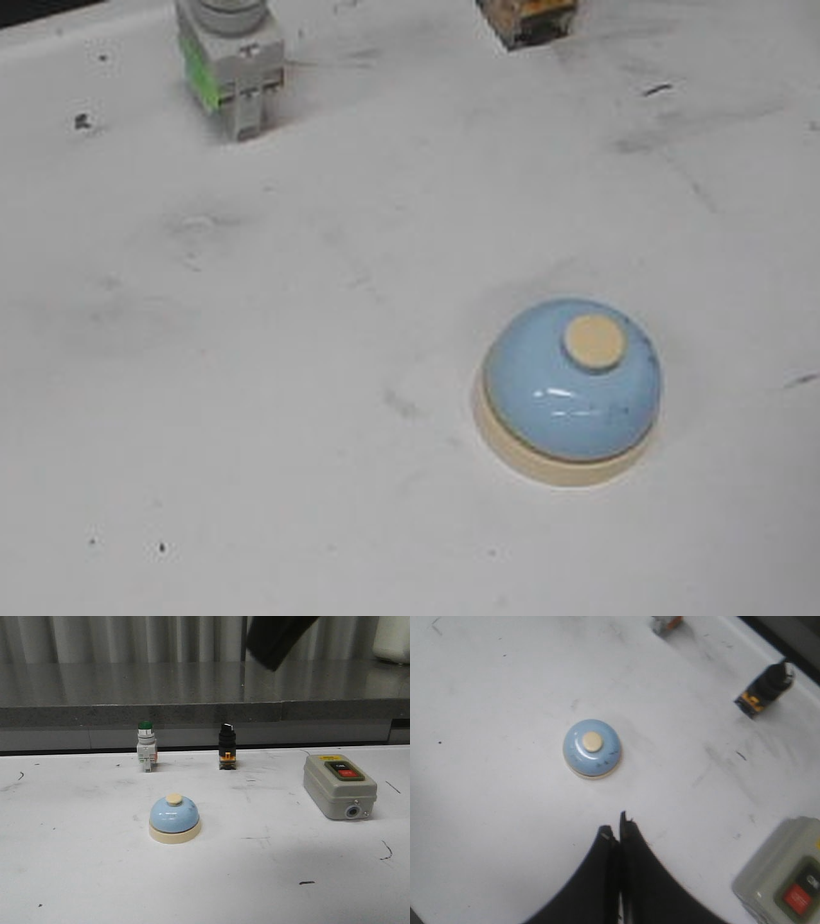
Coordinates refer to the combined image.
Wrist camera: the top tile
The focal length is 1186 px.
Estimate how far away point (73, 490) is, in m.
0.391
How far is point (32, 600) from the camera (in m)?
0.372
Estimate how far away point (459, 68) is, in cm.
49.4
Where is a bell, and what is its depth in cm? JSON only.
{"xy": [576, 391], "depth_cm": 38.0}
